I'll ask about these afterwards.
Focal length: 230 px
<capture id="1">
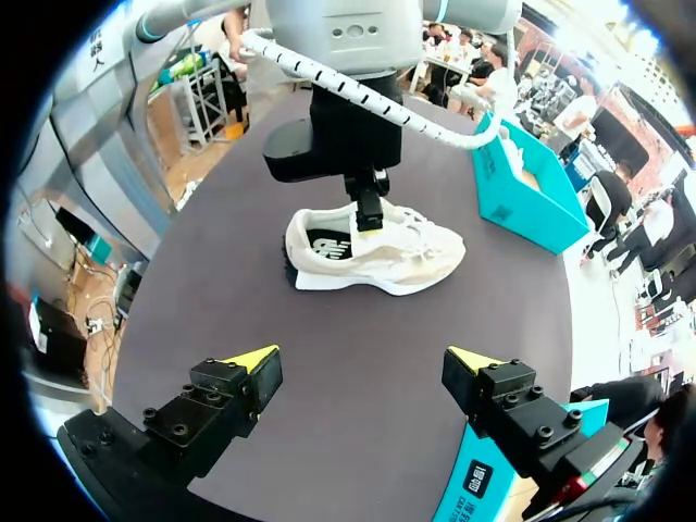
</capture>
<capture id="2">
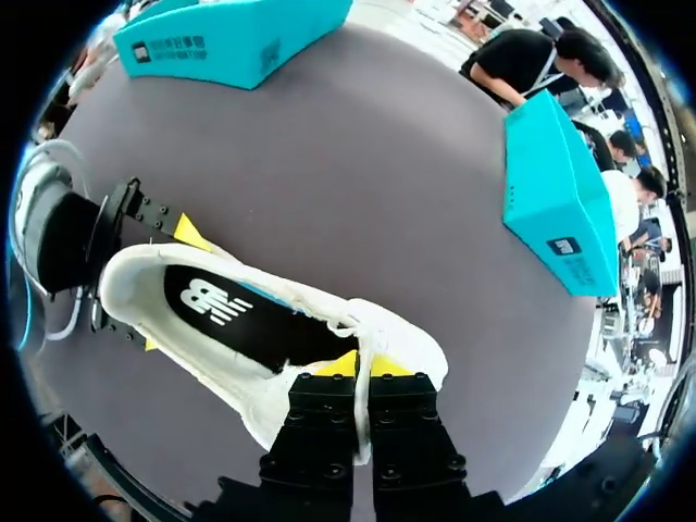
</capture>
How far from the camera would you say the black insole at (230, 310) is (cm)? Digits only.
15.4

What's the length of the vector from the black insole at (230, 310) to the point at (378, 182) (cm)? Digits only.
20.0

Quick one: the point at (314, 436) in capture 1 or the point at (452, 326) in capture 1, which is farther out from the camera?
point at (452, 326) in capture 1

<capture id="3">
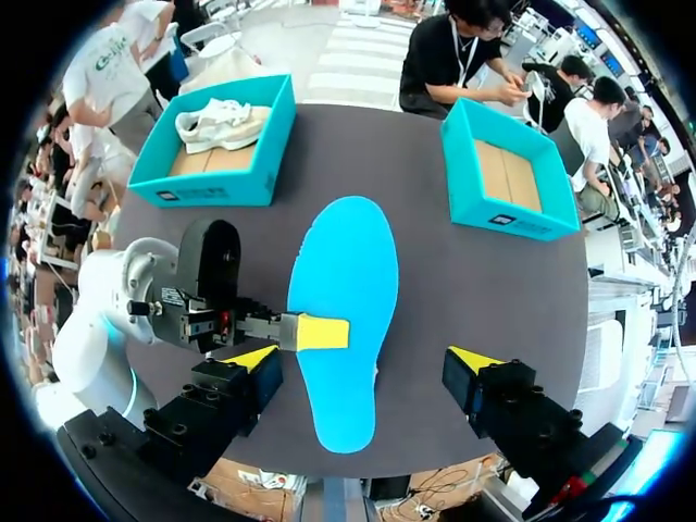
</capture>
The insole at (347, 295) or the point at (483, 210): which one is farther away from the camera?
point at (483, 210)

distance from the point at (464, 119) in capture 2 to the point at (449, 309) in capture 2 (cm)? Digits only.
32.2

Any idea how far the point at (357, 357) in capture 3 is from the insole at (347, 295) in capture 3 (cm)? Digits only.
5.1

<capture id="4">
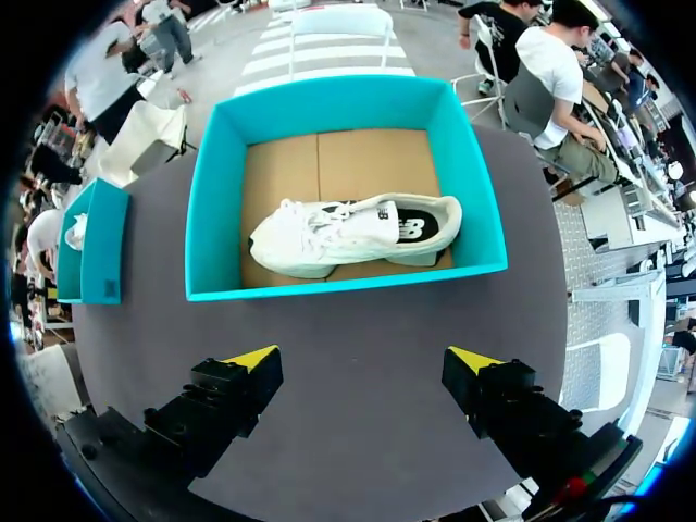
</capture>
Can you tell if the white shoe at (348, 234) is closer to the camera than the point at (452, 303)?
yes

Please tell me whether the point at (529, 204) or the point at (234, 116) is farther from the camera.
point at (529, 204)

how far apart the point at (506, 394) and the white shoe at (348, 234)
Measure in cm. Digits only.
22.7

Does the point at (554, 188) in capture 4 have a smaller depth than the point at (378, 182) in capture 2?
no

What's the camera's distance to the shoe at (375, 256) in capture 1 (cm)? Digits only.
28.8

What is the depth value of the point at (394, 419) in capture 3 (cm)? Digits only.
42.0

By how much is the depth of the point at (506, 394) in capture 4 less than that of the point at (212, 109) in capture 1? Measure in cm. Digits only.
129.2

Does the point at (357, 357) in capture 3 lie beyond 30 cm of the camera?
no

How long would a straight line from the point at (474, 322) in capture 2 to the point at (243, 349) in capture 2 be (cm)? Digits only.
27.1

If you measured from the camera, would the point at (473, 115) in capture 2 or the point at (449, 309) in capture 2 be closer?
point at (449, 309) in capture 2

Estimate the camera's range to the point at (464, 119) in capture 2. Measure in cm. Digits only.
31.0

